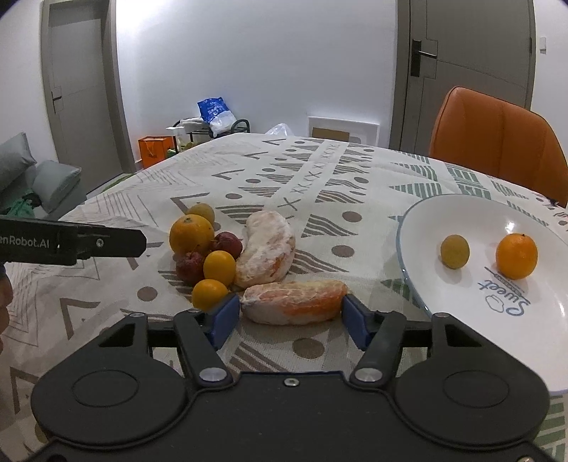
A string stretched from the yellowish fruit seen at (454,251) to the spot at pixel (434,32) would measure 1585 millimetres.
From the viewpoint of this photo, the yellowish fruit seen at (454,251) is 178 millimetres away.
Of the pair the spot at pixel (367,16) and the orange chair seen at (497,142), the one farther out is the spot at pixel (367,16).
From the lens, the spot at pixel (439,295) is about 163 millimetres away.
Seen from the camera, the spot at pixel (434,32) lies at a depth of 1011 millimetres.
